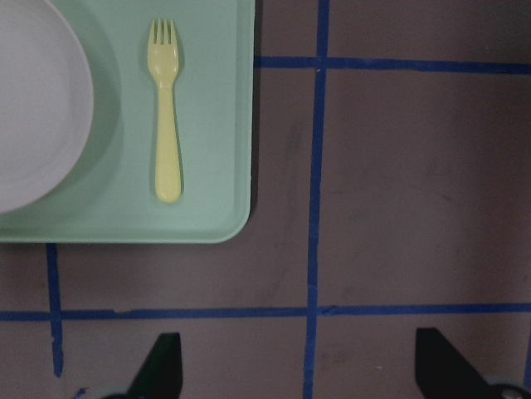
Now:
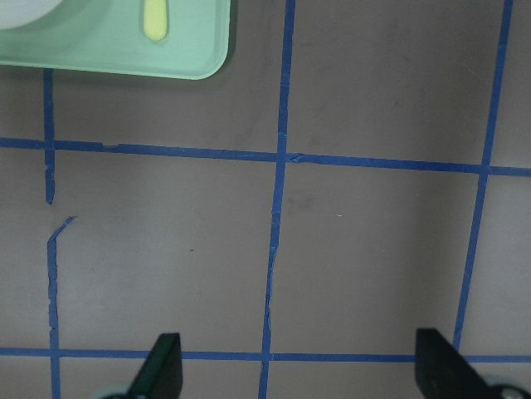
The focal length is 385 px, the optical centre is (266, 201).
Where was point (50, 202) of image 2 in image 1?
[59, 375]
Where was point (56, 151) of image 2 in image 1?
[63, 322]
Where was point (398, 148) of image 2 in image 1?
[441, 292]
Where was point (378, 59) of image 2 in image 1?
[416, 201]
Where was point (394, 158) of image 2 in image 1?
[437, 303]
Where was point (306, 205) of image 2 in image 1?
[341, 360]
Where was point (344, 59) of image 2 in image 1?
[378, 204]
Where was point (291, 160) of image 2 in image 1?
[323, 313]
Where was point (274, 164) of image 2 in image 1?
[304, 318]
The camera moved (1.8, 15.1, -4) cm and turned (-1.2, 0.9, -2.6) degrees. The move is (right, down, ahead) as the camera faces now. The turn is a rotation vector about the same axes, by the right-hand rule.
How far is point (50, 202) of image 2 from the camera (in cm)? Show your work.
In image 1: (59, 375)
Lens distortion: small
Corrected for the turn = (59, 375) rotated by (1.2, -0.9, 2.6) degrees = (46, 357)
Disparity in y = 357 − 202 = 155 px
Pixels from centre = 357 − 201 = 156 px
Depth = (focal length × move down − pixels from centre × move ahead) / disparity = (385 × 15.1 − 156 × (-4)) / 155 = (5813.5 − (-624)) / 155 = 6437.5 / 155 = 41.5 cm
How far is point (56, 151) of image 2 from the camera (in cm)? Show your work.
In image 1: (63, 322)
Lens distortion: small
Corrected for the turn = (63, 322) rotated by (1.2, -0.9, 2.6) degrees = (51, 305)
Disparity in y = 305 − 151 = 154 px
Pixels from centre = 305 − 201 = 104 px
Depth = (focal length × move down − pixels from centre × move ahead) / disparity = (385 × 15.1 − 104 × (-4)) / 154 = (5813.5 − (-416)) / 154 = 6229.5 / 154 = 40.5 cm
